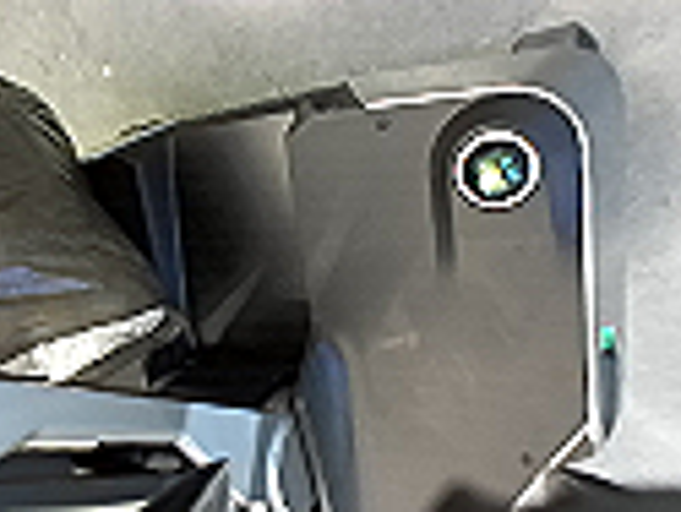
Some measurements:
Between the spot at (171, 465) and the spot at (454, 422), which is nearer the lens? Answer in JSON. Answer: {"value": "spot at (171, 465)"}
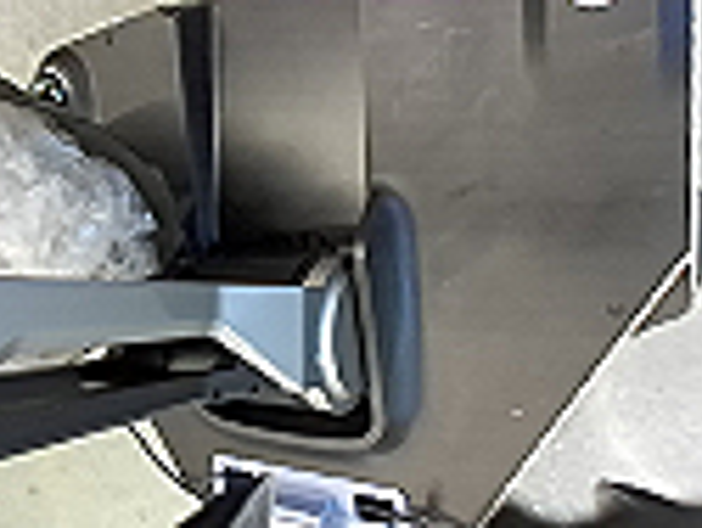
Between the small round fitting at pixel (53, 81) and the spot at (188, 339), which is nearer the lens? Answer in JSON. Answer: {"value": "spot at (188, 339)"}
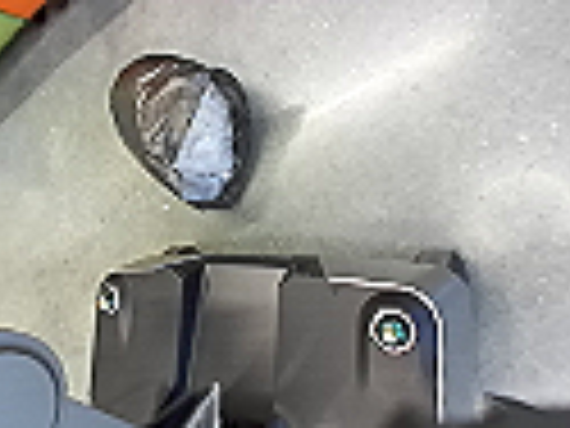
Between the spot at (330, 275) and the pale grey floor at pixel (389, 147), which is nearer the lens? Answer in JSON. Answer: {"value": "spot at (330, 275)"}
